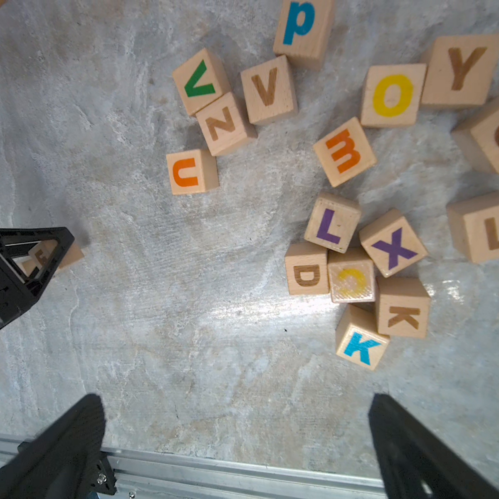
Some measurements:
Input: Estimate the vertical offset, in the gripper's own frame, from the end-effector axis to the block at pixel (x=487, y=221). Tell me briefly.
Output: Should be 29 millimetres up.
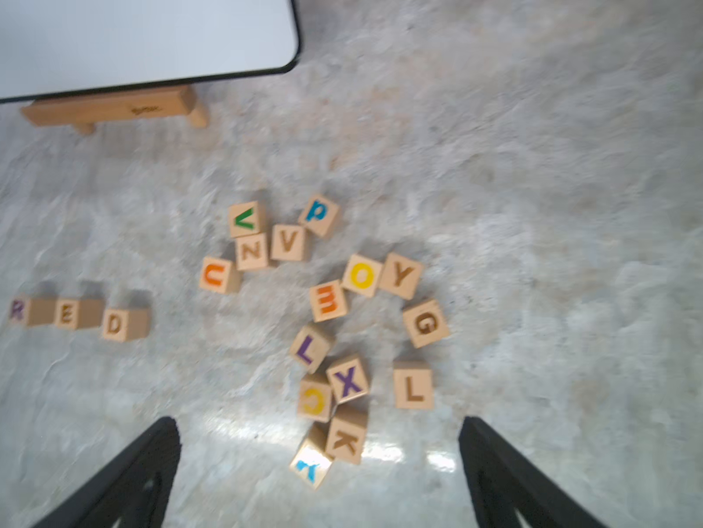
Input: Estimate the vertical offset, in the gripper's own frame, from the end-effector axis to the wooden stand at pixel (x=81, y=111). Tell me briefly.
Output: Should be 84 millimetres up.
